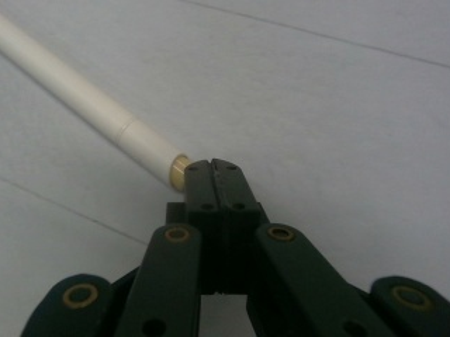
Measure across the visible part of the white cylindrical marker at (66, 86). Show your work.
Actual span ≈ 1.2 cm
Endpoints: (59, 97), (76, 74)
Apparent span = √((76 − 59)² + (97 − 74)²) = 29 px
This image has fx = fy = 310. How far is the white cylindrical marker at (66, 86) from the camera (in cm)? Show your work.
Distance = focal length × actual span ÷ apparent span = 310 × 1.2 ÷ 29 = 12.8 cm
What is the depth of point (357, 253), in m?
0.103
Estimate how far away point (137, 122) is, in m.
0.119
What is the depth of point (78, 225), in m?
0.123
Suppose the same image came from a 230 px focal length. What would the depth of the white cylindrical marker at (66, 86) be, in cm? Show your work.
Distance = focal length × actual span ÷ apparent span = 230 × 1.2 ÷ 29 = 9.5 cm
